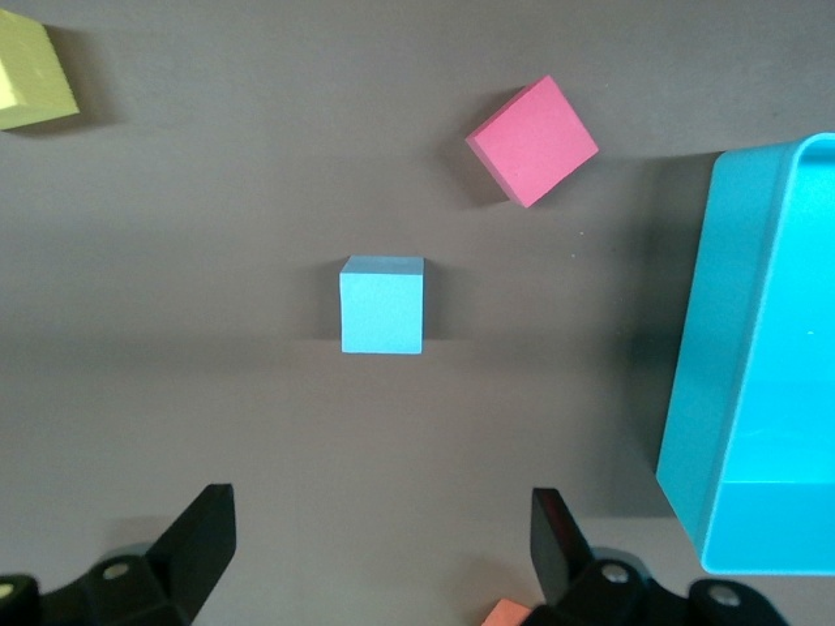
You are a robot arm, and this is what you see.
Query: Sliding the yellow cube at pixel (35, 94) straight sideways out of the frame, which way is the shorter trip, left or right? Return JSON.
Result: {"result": "left"}
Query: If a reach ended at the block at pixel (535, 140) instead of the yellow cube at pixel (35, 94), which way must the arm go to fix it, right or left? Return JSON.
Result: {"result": "left"}
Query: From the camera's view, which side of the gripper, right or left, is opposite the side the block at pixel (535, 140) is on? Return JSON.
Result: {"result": "left"}
